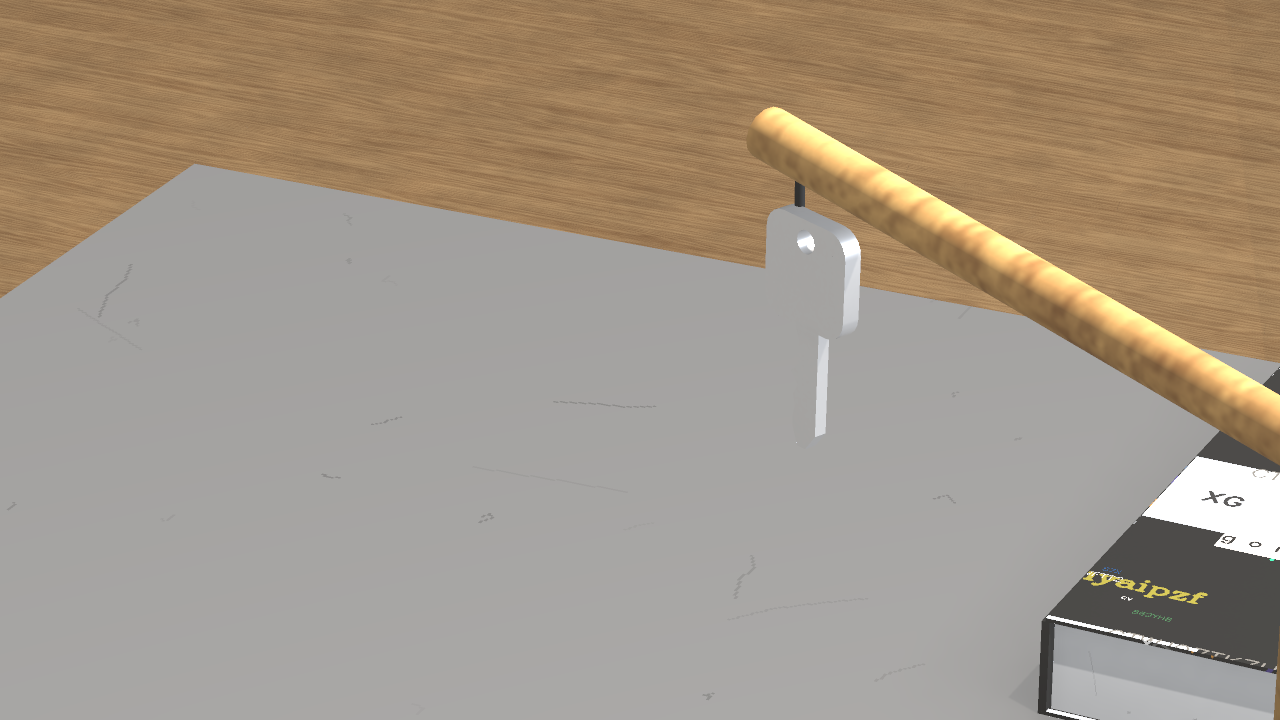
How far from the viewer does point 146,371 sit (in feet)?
4.33

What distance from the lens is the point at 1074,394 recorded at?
51.50 inches

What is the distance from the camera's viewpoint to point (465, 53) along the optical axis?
3.98 meters

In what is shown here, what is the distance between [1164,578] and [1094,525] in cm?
8.3

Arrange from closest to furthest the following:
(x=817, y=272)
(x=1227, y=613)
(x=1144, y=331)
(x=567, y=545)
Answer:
(x=1144, y=331)
(x=817, y=272)
(x=1227, y=613)
(x=567, y=545)

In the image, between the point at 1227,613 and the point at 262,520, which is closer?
the point at 1227,613

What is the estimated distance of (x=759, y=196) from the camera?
146.10 inches

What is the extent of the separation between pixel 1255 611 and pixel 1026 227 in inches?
99.52

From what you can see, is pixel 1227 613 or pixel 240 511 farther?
pixel 240 511

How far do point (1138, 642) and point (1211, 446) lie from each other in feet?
0.35

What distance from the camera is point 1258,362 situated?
1327 mm

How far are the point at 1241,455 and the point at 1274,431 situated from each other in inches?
20.21

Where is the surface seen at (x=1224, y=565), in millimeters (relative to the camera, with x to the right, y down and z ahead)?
(137, 48, 1162)

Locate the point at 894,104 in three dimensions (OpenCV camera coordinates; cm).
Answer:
(19.9, -20.0, 388.4)

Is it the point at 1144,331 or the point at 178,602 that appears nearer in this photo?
the point at 1144,331

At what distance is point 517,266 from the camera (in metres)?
1.38

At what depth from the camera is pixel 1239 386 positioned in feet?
2.34

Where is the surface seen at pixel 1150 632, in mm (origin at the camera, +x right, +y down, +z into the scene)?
(116, 62, 1130)

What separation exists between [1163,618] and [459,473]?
0.21 meters

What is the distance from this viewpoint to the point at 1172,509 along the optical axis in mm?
1189

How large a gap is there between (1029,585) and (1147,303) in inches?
92.26

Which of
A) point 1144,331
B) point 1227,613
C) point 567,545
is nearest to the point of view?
point 1144,331

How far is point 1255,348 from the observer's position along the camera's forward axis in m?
3.46
